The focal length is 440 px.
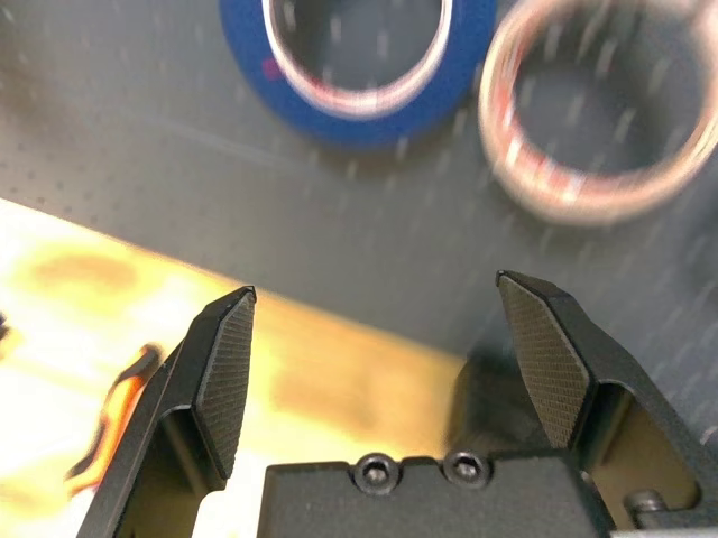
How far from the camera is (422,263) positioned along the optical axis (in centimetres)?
34.1

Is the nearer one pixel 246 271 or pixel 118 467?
pixel 118 467

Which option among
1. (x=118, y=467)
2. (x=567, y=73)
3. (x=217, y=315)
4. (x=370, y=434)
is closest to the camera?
(x=118, y=467)

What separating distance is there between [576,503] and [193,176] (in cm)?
33.3

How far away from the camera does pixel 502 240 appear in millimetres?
312

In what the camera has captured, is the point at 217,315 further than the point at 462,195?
No

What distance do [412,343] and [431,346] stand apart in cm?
1.8

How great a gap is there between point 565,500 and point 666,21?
244 mm

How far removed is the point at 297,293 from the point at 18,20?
271 millimetres

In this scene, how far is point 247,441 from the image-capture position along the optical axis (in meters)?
0.297

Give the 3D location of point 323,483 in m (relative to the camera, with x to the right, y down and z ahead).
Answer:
(-0.004, 0.031, 0.064)

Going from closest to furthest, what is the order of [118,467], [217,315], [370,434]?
[118,467], [217,315], [370,434]

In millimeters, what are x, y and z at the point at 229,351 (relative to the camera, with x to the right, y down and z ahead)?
(-29, 19, 104)

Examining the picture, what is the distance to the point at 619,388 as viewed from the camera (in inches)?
3.10

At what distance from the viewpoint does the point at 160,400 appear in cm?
8.3

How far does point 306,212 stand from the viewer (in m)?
0.335

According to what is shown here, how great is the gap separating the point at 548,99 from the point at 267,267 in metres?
0.247

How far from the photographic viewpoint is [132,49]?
0.281 m

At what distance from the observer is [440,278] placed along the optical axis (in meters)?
0.347

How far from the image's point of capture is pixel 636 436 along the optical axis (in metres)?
0.077

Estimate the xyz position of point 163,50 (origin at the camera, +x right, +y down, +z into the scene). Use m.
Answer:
(-0.120, -0.138, 0.276)

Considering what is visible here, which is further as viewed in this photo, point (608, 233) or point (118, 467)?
point (608, 233)

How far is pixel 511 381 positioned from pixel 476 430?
0.056 metres
